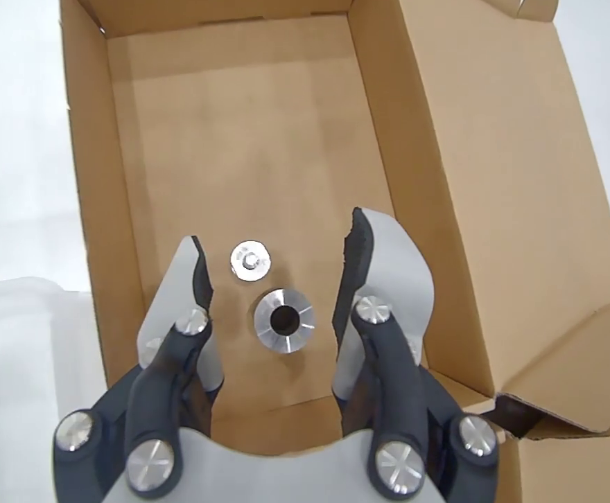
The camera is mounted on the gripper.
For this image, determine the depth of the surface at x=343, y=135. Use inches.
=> Around 10.7in.
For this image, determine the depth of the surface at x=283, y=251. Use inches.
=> Around 10.1in.
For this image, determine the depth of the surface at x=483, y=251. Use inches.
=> Around 8.4in.
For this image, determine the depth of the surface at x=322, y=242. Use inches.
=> Around 10.3in.
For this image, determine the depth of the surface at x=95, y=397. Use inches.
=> Around 9.0in.
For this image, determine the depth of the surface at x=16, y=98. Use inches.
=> Around 9.3in.
